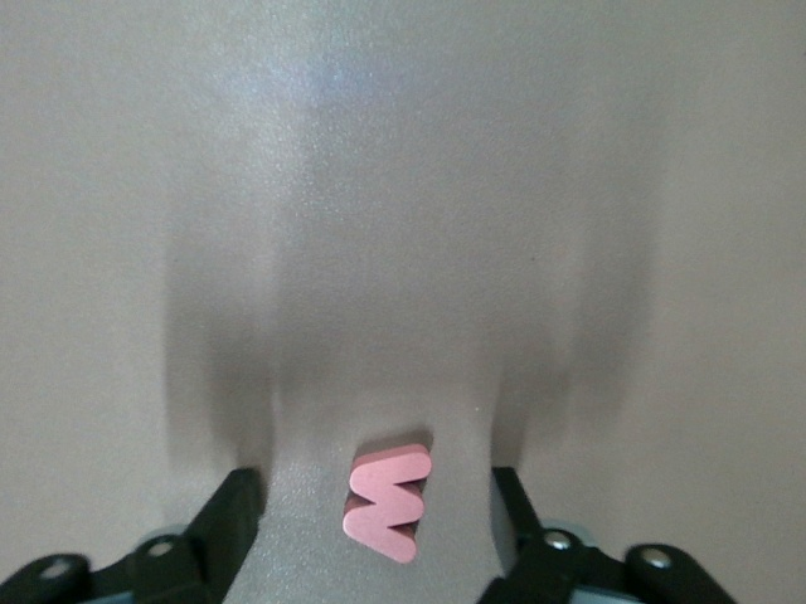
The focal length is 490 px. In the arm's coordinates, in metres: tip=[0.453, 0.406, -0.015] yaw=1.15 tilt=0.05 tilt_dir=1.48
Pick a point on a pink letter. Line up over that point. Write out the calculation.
Pink letter: pixel (379, 475)
Going straight down, the gripper lands at: (374, 481)
Offset right in the image ≈ 0.003 m
Offset up in the image ≈ 0.011 m
Image right, in the arm's axes = (cos(yaw), sin(yaw)) = (cos(1.15), sin(1.15)) = (0.408, 0.913)
Image up, in the arm's axes = (-sin(yaw), cos(yaw)) = (-0.913, 0.408)
Move = offset right × image right + offset up × image up = 0.003 × (0.408, 0.913) + 0.011 × (-0.913, 0.408) = (-0.009, 0.007) m
Goal = tip + move = (0.453, 0.406) + (-0.009, 0.007) = (0.444, 0.413) m
Length of the move = √((-0.009)² + 0.007²) = 0.011 m
Lined up before the move (within 0.02 m)? 0.011 < 0.02, so yes
